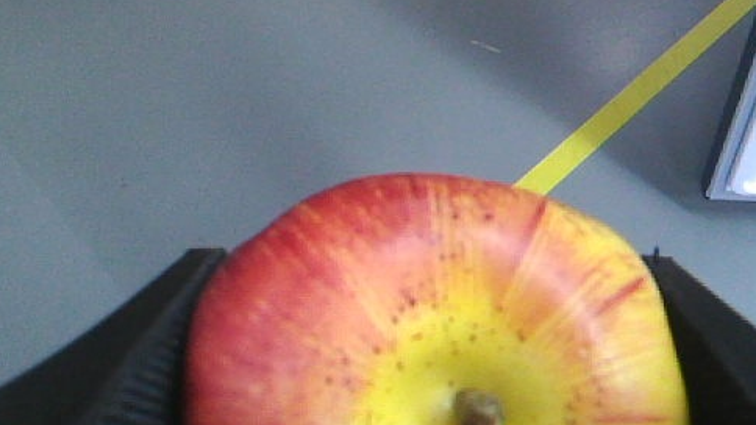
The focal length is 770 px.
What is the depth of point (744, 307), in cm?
117.6
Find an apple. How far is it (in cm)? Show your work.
Pixel: (436, 346)
Edge pixels: (189, 344), (672, 344)
Size in pixels = 672 - 189 = 483 px
Actual size ≈ 6.0 cm
Distance = focal length × actual size / size in pixels = 770 × 6.0 / 483 = 9.6 cm
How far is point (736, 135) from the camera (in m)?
1.12
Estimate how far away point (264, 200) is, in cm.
137.5
